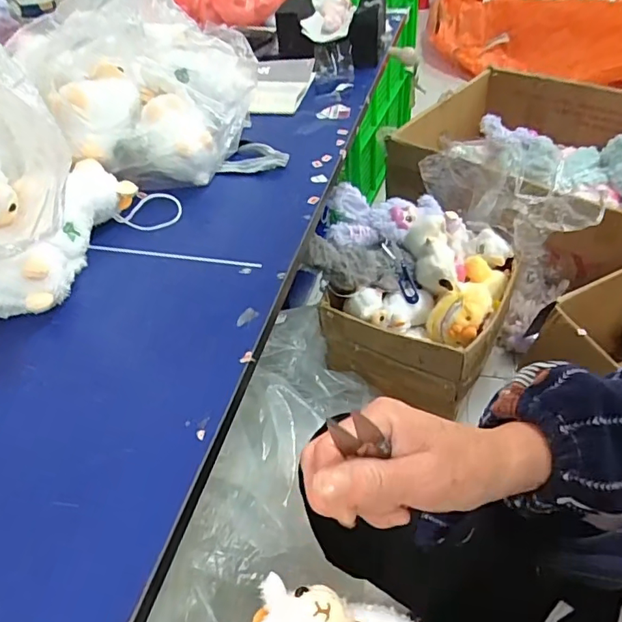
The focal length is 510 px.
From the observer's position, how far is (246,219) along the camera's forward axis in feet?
1.643

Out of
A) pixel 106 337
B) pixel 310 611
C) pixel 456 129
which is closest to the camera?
pixel 310 611

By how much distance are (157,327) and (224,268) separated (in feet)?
0.267

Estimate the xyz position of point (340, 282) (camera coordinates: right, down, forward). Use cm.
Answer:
(5.0, -4.6, 84.9)

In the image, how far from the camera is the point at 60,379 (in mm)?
381

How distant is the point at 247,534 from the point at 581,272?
84.1cm

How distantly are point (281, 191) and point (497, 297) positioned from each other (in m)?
0.475

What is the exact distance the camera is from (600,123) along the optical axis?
1.204 m

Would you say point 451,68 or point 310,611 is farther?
point 451,68

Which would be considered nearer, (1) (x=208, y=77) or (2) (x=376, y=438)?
(2) (x=376, y=438)

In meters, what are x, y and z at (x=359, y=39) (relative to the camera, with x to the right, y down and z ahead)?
(0.071, -0.402, 0.762)

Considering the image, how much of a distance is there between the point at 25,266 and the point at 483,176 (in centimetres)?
74.2

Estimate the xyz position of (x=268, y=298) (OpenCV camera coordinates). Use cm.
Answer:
(-3.5, -1.0, 42.1)

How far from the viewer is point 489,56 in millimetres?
2084

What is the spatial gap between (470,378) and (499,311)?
119 millimetres

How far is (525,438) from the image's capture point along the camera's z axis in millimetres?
290

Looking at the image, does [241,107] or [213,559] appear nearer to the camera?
[213,559]

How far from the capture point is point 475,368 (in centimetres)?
80.9

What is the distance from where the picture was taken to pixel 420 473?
251 mm

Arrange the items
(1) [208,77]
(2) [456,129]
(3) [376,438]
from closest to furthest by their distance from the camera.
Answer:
(3) [376,438]
(1) [208,77]
(2) [456,129]

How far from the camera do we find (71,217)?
18.24 inches

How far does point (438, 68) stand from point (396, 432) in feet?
7.257

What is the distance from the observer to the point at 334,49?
74.0 cm
